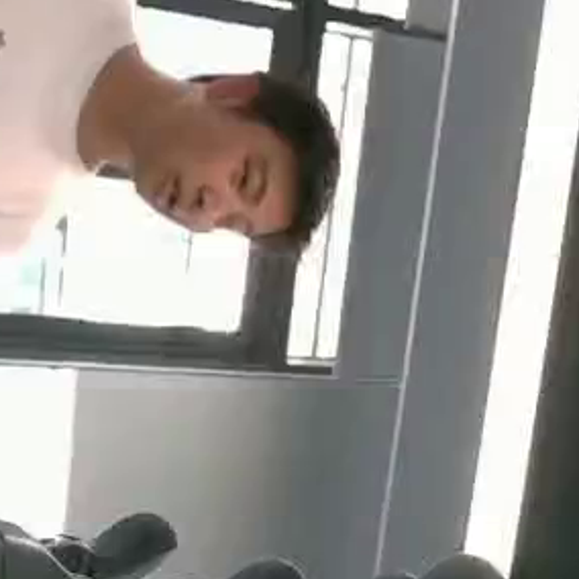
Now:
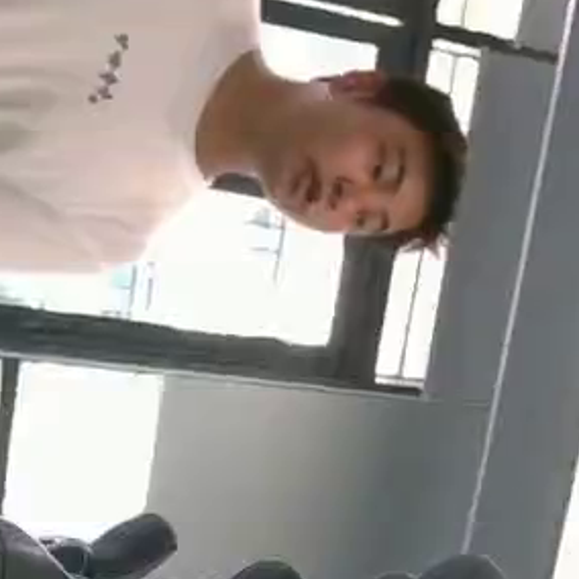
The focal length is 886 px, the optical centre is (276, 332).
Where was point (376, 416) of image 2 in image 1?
[289, 399]
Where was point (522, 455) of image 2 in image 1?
[433, 427]
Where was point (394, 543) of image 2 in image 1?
[314, 521]
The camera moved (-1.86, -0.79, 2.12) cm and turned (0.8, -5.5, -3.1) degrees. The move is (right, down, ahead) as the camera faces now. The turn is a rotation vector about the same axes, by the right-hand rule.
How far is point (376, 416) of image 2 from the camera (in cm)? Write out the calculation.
Same point in image 1: (289, 399)
Lens distortion: small
Without the rotation = (289, 399) rotated by (-0.8, 5.5, 3.1) degrees = (370, 415)
Parallax in x = 370 - 376 = -6 px, too small to triangulate
Depth ~ 336.0 cm
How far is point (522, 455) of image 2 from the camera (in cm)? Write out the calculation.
Same point in image 1: (433, 427)
Lens distortion: small
Without the rotation = (433, 427) rotated by (-0.8, 5.5, 3.1) degrees = (517, 453)
Parallax in x = 517 - 522 = -5 px, too small to triangulate
Depth ~ 339.5 cm
